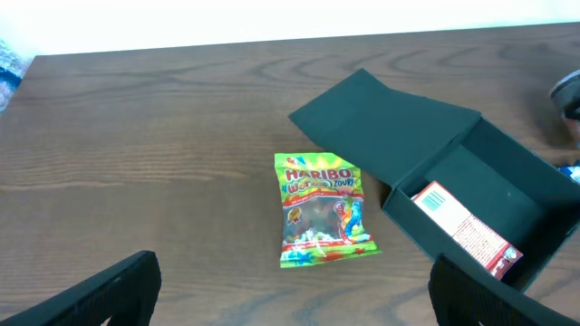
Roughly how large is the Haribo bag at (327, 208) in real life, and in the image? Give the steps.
Real size ≈ 16.8 cm
Edges: (324, 153), (330, 260)
Apparent size = √((330 - 324)² + (260 - 153)²) = 107 px
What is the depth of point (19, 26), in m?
0.619
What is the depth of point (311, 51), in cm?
64.2
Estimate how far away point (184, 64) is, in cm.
64.1
